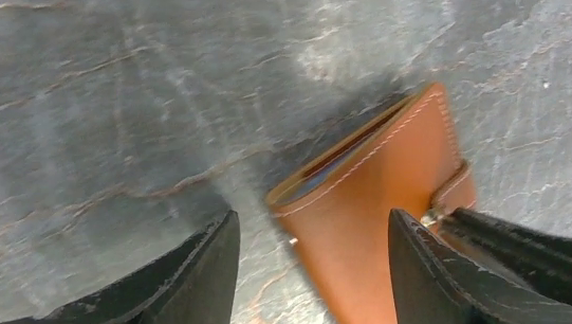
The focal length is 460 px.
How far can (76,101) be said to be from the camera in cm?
11.8

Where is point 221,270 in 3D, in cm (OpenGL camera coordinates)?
(-1.6, -2.8, -11.9)

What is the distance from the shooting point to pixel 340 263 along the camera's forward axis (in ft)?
0.546

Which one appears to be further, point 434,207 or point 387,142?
point 434,207

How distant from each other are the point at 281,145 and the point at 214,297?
60mm

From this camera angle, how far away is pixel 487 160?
21.7 centimetres

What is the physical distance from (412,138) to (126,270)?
0.104 metres

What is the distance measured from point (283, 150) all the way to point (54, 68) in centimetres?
7.2

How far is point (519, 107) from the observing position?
0.216m

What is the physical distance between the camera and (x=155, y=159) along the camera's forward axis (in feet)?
0.440

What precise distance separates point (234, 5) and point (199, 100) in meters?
0.028

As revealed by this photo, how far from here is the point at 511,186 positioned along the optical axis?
0.779 ft

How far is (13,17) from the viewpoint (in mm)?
106

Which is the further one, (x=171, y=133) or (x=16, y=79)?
(x=171, y=133)

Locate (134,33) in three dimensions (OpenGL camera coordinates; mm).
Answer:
(-38, 33, -119)

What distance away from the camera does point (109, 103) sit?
0.402 feet

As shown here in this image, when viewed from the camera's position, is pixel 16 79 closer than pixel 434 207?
Yes

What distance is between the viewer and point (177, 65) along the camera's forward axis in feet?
0.418

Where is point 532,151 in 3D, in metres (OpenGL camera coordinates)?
(0.133, 0.005, -0.236)

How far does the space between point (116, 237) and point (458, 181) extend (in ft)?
0.422

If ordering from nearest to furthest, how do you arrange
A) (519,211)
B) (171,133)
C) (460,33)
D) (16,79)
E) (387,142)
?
(16,79)
(171,133)
(387,142)
(460,33)
(519,211)

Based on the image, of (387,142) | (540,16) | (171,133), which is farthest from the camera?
(540,16)

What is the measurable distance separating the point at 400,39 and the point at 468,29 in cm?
3.7
